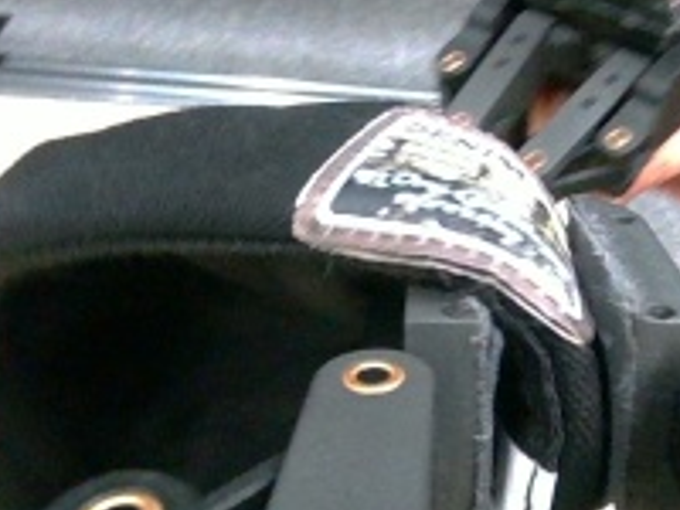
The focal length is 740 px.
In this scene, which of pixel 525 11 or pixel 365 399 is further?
pixel 525 11

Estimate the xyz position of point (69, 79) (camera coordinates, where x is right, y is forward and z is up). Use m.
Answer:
(-0.461, 1.356, 0.306)

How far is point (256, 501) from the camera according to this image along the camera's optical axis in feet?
0.23

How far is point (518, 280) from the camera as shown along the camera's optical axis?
81 millimetres

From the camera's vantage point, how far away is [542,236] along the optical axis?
0.287ft

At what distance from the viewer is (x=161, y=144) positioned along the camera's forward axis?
0.329ft

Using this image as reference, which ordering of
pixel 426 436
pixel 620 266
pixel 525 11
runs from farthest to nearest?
pixel 525 11 → pixel 620 266 → pixel 426 436

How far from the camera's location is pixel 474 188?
0.293 ft

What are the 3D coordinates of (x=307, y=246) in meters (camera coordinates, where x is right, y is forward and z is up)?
(-0.003, 0.085, 0.001)

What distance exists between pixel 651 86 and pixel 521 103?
0.134 feet

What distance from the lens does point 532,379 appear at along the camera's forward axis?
0.08 m

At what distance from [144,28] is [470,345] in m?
1.47

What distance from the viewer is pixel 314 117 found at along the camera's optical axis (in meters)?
0.10

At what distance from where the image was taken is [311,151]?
0.09 m

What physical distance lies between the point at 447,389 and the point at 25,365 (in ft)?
0.30

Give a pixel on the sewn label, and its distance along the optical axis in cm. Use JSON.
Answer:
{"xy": [443, 205], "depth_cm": 8.6}

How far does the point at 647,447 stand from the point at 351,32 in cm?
141.2

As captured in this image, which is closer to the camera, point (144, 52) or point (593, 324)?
point (593, 324)
